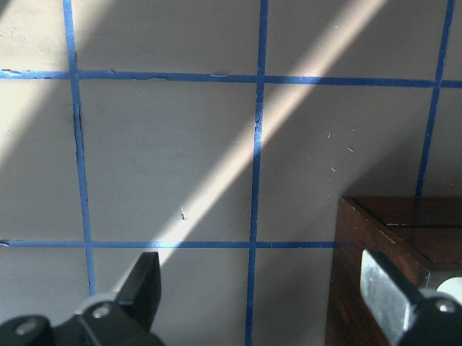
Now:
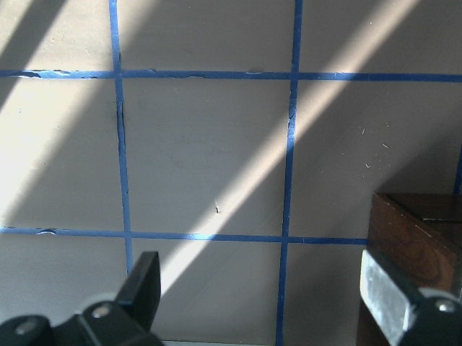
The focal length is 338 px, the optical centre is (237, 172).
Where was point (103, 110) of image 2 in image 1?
[58, 113]
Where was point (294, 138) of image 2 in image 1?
[261, 142]
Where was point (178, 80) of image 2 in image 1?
[139, 82]
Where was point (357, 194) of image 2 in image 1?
[324, 198]
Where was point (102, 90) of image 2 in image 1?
[56, 91]
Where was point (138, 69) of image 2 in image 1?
[96, 70]
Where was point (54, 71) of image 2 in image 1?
[3, 71]
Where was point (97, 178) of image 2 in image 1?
[53, 185]
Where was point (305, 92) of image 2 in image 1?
[272, 96]
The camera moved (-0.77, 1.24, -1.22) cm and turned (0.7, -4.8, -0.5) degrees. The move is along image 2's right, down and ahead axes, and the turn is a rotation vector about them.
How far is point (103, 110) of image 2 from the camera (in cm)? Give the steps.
Match in image 1: (58, 113)
Lens distortion: small
Corrected for the turn = (58, 113) rotated by (-0.7, 4.8, 0.5) degrees = (94, 118)
Disparity in x = 94 - 103 = -9 px, too small to triangulate
Estimated depth ~ 46.2 cm
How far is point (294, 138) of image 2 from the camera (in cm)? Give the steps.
Match in image 1: (261, 142)
Lens distortion: small
Corrected for the turn = (261, 142) rotated by (-0.7, 4.8, 0.5) degrees = (290, 146)
Disparity in y = 146 - 138 = 8 px, too small to triangulate
Estimated depth ~ 46.2 cm
